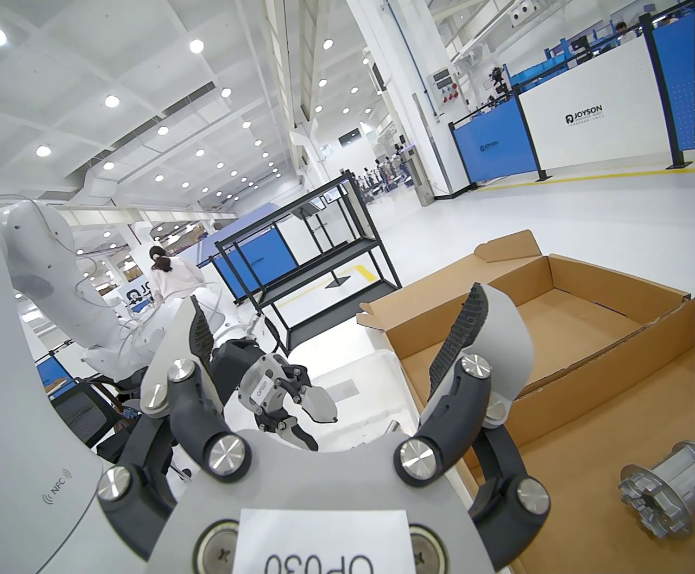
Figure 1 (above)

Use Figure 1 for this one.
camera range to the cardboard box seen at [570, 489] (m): 0.22
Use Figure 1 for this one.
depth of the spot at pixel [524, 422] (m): 0.26
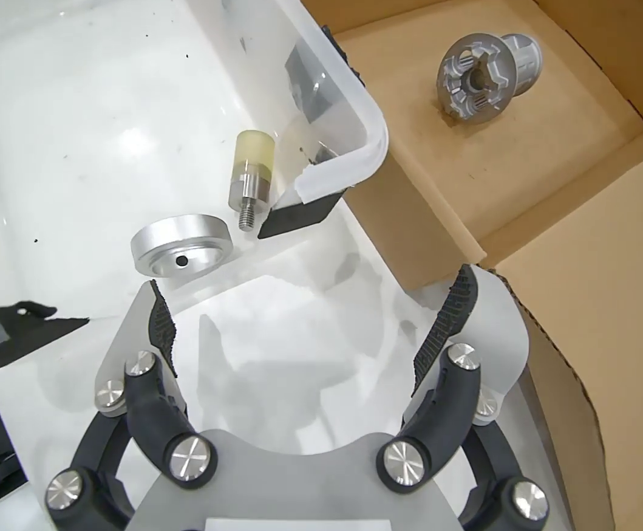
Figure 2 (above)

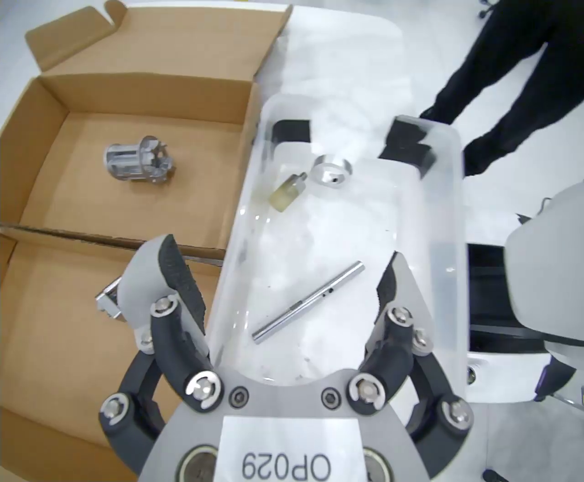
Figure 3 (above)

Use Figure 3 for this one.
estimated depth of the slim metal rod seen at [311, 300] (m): 0.26
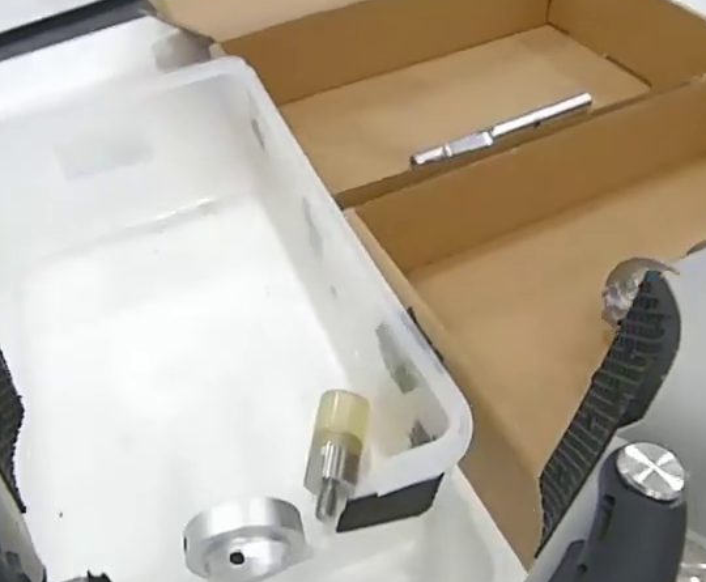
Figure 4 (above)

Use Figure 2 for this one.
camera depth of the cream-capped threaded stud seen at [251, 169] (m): 0.17
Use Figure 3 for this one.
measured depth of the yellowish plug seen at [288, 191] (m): 0.27
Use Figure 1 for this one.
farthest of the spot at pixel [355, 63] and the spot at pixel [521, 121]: spot at pixel [355, 63]
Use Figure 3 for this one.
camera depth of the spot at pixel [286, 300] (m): 0.26
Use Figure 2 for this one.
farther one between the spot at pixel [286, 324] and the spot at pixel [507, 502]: spot at pixel [286, 324]
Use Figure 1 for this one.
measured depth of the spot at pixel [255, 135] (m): 5.77
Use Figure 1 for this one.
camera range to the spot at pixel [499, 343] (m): 0.08
